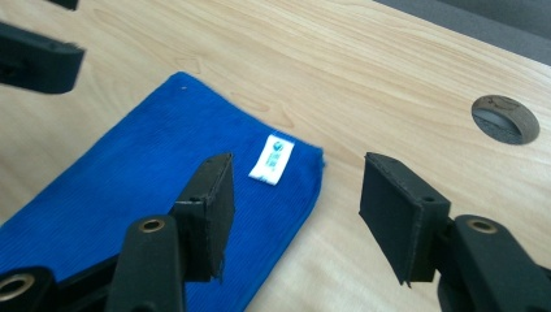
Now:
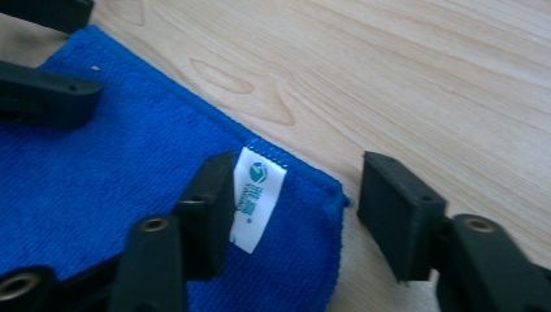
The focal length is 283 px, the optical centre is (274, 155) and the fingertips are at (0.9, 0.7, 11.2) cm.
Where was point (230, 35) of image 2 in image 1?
[253, 79]
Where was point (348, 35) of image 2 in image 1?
[321, 80]
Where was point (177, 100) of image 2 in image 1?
[229, 111]
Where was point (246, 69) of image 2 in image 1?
[264, 98]
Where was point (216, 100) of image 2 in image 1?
[250, 113]
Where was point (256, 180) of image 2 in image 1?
[277, 150]
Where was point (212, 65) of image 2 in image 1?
[244, 96]
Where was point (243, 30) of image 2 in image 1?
[260, 76]
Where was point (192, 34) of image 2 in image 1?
[231, 79]
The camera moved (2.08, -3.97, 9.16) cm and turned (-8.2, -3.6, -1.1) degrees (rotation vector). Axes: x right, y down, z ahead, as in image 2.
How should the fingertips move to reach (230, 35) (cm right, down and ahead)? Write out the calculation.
Match in image 1: (253, 79)
Lens distortion: small
Without the rotation = (253, 79) rotated by (8.2, 3.6, 1.1) degrees = (272, 34)
Disparity in x = 272 - 230 = 42 px
Pixels from centre = 272 - 274 = -2 px
Depth = (focal length × move right - pixels from centre × move ahead) / disparity = (283 × 2.08 - (-2) × 9.16) / 42 = (588.64 - (-18.32)) / 42 = 606.96 / 42 = 14.5 cm
Right of the camera = (x - centre x) × depth / focal length = (230 - 274) × 14.5 / 283 = -2.3 cm
Down from the camera = (y - centre y) × depth / focal length = (35 - 155) × 14.5 / 283 = -6.1 cm
Offset = (right, down, depth) - fingertips = (-2.3, -6.1, 14.5) - (0.9, 0.7, 11.2) = (-3.2, -6.8, 3.3) cm
Between the fingers? no
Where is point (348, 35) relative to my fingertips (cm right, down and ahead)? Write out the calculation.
Match in image 1: (321, 80)
Lens distortion: small
Without the rotation = (321, 80) rotated by (8.2, 3.6, 1.1) degrees = (344, 34)
Disparity in x = 344 - 348 = -4 px, too small to triangulate
Depth ≈ 13.9 cm
Right of the camera = (x - centre x) × depth / focal length = (348 - 274) × 13.9 / 283 = 3.6 cm
Down from the camera = (y - centre y) × depth / focal length = (35 - 155) × 13.9 / 283 = -5.9 cm
Offset = (right, down, depth) - fingertips = (3.6, -5.9, 13.9) - (0.9, 0.7, 11.2) = (2.7, -6.6, 2.7) cm
Between the fingers? no
